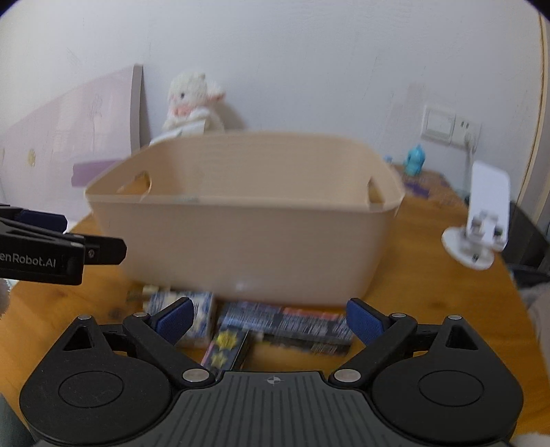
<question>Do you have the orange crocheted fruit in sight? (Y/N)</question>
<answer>N</answer>
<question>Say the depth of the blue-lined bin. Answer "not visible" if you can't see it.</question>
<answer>not visible</answer>
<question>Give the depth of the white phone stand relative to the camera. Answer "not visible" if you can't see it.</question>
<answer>9.5 inches</answer>
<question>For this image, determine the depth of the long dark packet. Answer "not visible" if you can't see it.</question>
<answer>7.6 inches</answer>
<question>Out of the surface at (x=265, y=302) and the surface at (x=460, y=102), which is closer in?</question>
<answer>the surface at (x=265, y=302)</answer>
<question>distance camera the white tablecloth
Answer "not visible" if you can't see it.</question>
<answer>not visible</answer>
